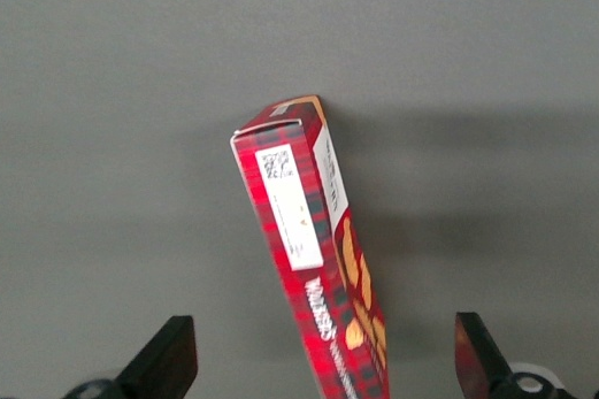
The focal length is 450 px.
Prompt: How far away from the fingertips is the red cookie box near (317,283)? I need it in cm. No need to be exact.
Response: 11 cm

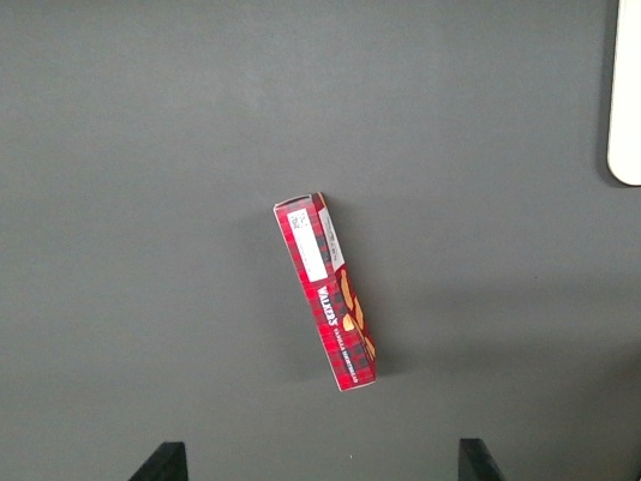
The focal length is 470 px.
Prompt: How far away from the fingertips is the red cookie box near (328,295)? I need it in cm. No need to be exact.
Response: 33 cm

